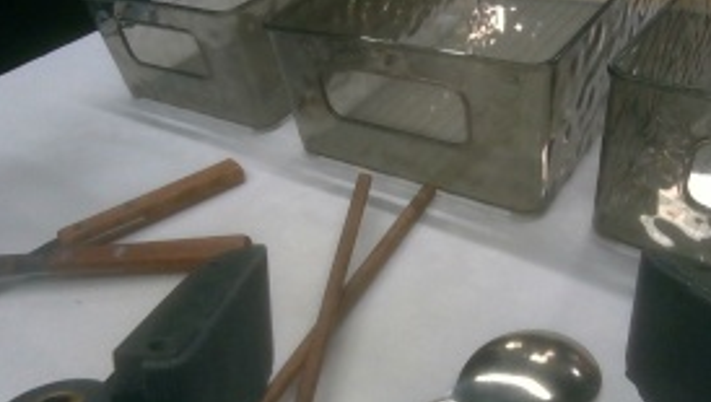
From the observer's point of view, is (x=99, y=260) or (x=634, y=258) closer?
(x=634, y=258)

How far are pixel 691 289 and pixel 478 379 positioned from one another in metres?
0.125

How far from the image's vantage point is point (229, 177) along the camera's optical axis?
0.319 m

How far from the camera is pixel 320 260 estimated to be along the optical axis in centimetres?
26.3

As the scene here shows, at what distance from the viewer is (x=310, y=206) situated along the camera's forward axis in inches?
11.72

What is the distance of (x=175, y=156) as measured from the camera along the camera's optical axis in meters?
0.362

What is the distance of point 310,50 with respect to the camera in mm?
279

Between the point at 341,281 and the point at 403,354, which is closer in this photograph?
the point at 403,354

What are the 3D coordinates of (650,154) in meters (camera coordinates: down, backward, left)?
(-0.017, -0.200, -0.108)

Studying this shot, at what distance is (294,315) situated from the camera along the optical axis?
0.239 metres

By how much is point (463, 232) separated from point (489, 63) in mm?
79

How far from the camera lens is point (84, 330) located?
255 millimetres

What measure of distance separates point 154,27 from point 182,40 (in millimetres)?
25

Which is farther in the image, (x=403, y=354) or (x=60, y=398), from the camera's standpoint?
(x=403, y=354)

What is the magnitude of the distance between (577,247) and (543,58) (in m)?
0.181

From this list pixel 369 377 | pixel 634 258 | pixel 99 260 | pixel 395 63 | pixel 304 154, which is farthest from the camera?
pixel 304 154

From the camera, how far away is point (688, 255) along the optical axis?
21.1 cm

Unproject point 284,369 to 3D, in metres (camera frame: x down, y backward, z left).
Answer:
(0.064, -0.214, 0.027)

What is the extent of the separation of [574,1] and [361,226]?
0.289 m

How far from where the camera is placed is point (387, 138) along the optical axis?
0.284 m

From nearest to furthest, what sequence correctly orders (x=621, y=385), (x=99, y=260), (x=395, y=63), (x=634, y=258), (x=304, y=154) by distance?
(x=621, y=385)
(x=634, y=258)
(x=395, y=63)
(x=99, y=260)
(x=304, y=154)

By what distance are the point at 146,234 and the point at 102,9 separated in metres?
0.179

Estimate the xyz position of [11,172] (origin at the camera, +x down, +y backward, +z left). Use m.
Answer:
(-0.017, -0.381, 0.220)
